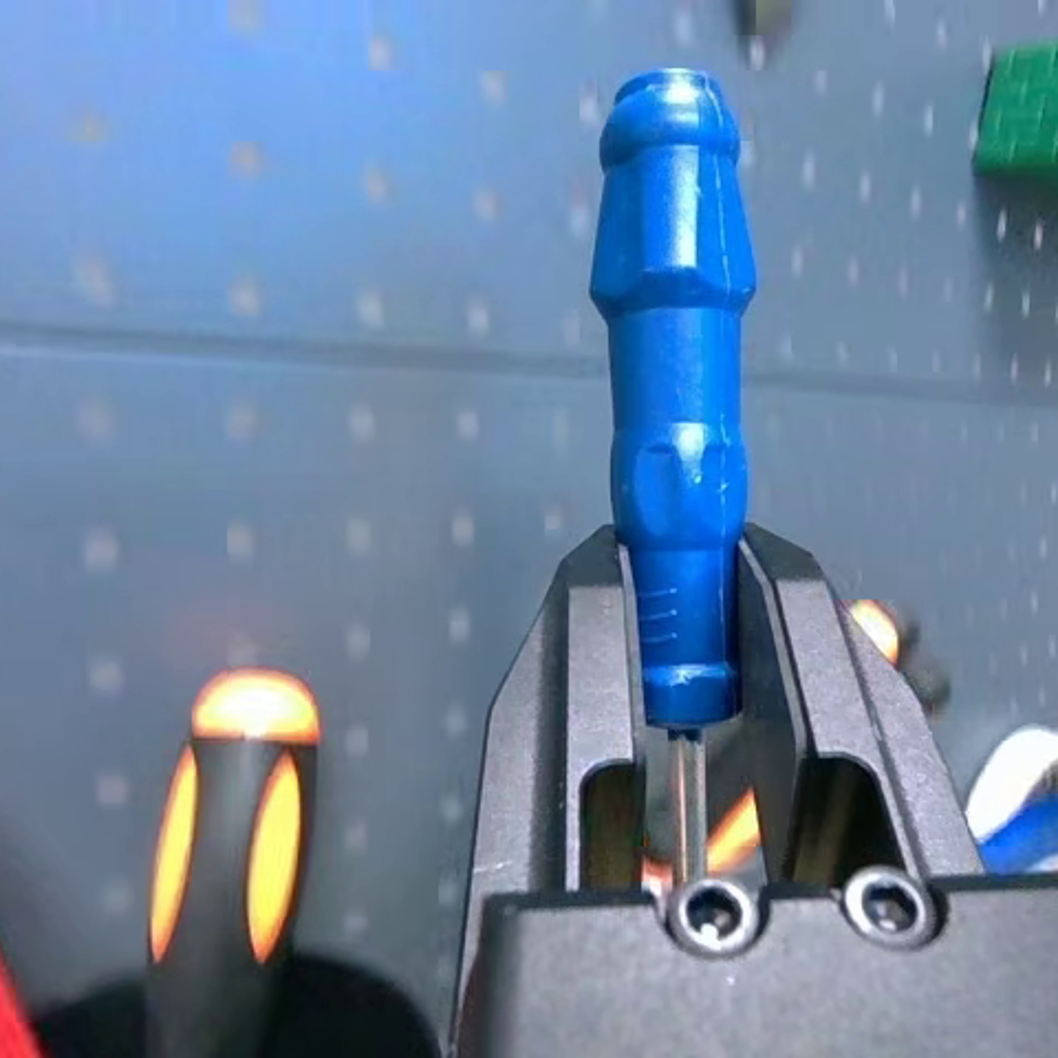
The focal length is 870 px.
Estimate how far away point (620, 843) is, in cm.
12.5
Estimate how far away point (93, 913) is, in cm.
15.1
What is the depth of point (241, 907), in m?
0.153
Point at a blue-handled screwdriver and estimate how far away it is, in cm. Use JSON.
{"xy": [673, 265], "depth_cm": 16.0}
